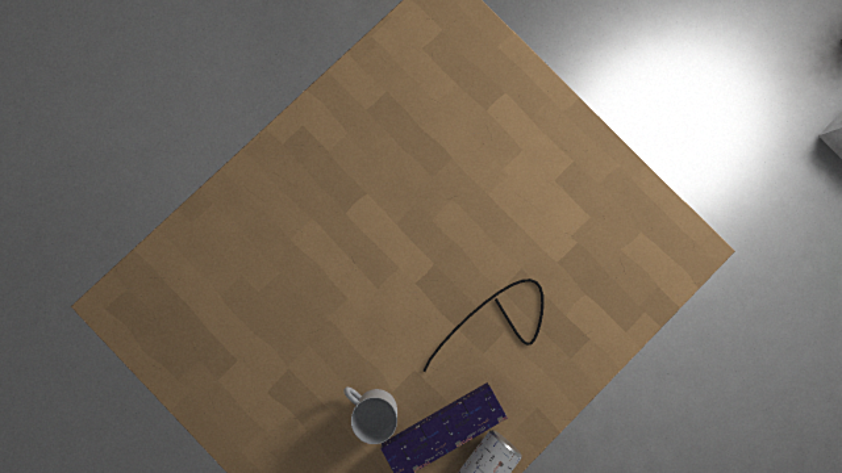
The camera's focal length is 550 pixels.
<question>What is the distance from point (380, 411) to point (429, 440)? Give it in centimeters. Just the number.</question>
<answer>10.9</answer>
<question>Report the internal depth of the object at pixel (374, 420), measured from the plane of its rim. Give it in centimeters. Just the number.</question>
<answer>7.6</answer>
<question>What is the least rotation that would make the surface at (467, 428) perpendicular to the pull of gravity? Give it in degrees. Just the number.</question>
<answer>0</answer>
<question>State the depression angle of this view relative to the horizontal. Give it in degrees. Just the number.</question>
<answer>85</answer>
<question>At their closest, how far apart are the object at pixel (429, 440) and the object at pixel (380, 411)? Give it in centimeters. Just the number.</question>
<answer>1.8</answer>
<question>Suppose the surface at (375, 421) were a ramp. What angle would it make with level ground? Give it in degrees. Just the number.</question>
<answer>0</answer>
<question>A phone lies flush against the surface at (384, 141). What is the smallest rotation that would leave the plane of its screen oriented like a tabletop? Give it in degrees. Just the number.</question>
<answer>0</answer>
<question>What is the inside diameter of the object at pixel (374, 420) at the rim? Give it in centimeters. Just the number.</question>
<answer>8.0</answer>
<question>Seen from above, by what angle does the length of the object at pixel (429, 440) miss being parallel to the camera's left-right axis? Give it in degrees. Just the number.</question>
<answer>29</answer>
